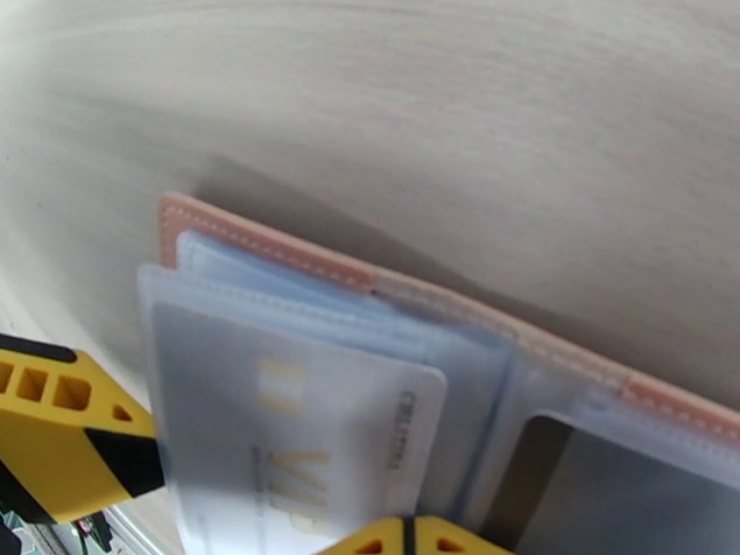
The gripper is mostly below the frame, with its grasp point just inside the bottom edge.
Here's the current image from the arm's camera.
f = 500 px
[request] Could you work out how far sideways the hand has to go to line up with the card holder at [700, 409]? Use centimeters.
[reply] Probably 3.9 cm right.
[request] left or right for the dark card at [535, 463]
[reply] For the dark card at [535, 463], it's right.
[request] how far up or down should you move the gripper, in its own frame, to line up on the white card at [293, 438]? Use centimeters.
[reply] The gripper should go 2.4 cm up.
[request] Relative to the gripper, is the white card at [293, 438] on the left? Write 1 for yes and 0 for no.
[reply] 1
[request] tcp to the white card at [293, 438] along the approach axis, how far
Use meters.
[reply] About 0.006 m, forward only.
